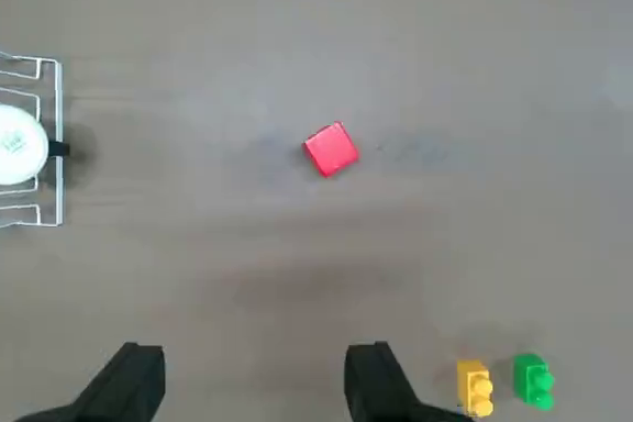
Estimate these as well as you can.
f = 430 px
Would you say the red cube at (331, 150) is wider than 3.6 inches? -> no
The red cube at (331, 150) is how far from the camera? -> 19.4 inches
